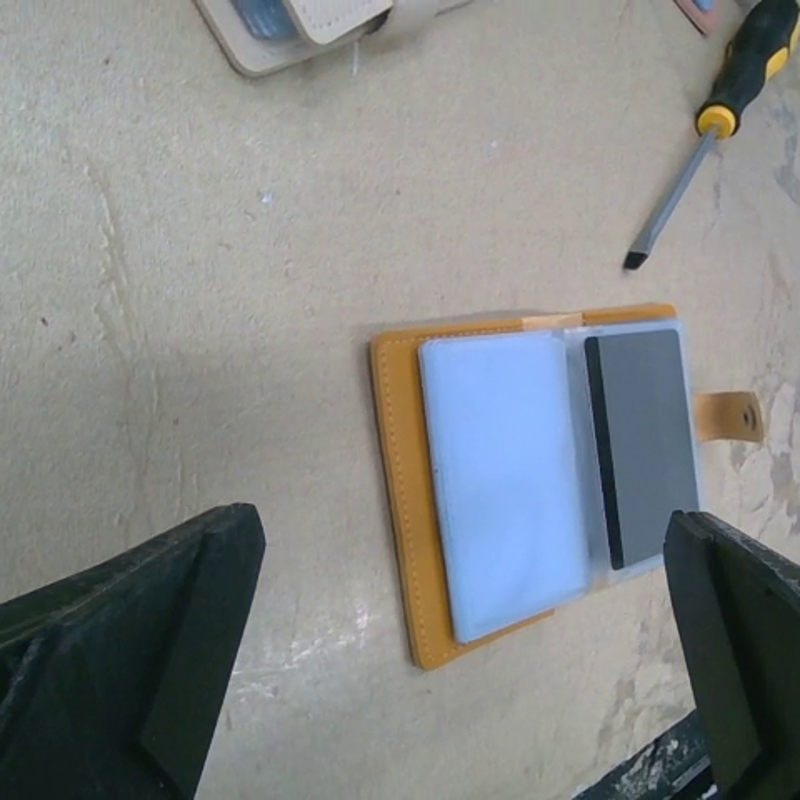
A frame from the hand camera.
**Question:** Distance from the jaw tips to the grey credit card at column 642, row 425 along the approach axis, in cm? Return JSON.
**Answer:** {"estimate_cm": 9.6}

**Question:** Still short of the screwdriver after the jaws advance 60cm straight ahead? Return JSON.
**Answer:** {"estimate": false}

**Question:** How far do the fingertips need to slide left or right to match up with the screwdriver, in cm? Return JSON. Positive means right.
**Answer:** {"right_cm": 14.0}

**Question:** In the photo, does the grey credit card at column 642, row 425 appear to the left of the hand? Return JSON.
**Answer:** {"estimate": false}

